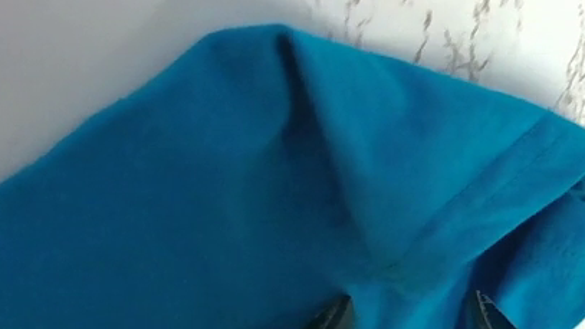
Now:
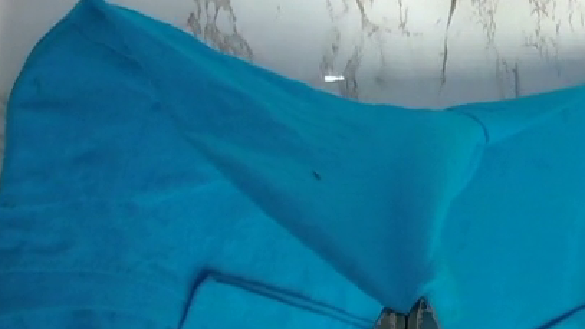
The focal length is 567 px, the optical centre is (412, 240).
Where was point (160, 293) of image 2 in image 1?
out of view
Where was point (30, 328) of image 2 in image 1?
out of view
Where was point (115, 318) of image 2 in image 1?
out of view
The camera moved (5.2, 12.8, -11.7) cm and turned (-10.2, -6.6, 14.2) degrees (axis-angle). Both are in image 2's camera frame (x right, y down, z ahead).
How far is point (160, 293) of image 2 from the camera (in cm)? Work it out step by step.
In image 1: out of view, so can't triangulate
Depth ≈ 27.3 cm
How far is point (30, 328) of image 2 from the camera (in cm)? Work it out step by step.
In image 1: out of view, so can't triangulate
Depth ≈ 23.9 cm
